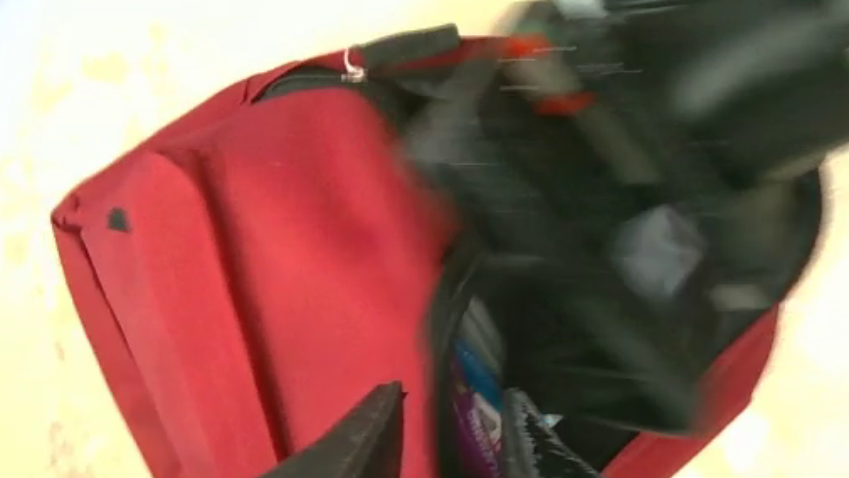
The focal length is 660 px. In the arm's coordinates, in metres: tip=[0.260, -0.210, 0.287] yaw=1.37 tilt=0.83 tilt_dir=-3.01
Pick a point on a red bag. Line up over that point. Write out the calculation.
Red bag: pixel (253, 258)
Spot straight below the gripper: (506, 365)
Error right in the image ≈ -0.137 m
Error up in the image ≈ 0.027 m
Image right, in the arm's axes = (cos(yaw), sin(yaw)) = (cos(1.37), sin(1.37)) = (0.199, 0.980)
Image up, in the arm's axes = (-sin(yaw), cos(yaw)) = (-0.980, 0.199)
Move = error right × image right + error up × image up = -0.137 × (0.199, 0.980) + 0.027 × (-0.980, 0.199) = (-0.054, -0.129) m
Goal = tip + move = (0.260, -0.210) + (-0.054, -0.129) = (0.206, -0.339) m
Length of the move = √((-0.054)² + (-0.129)²) = 0.140 m
Lined up before moving (within 0.02 m)? 0.140 ≥ 0.02, so no
